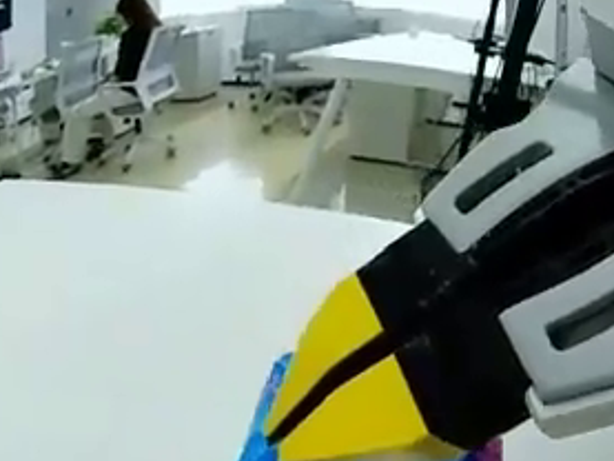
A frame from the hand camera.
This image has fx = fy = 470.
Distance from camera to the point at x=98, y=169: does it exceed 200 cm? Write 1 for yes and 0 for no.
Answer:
1
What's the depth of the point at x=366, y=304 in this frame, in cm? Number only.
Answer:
10.4
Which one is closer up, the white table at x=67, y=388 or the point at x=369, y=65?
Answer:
white table at x=67, y=388
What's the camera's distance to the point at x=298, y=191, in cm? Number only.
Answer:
248.2
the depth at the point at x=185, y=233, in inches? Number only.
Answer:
21.0
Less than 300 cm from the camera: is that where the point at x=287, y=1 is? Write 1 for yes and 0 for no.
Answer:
0
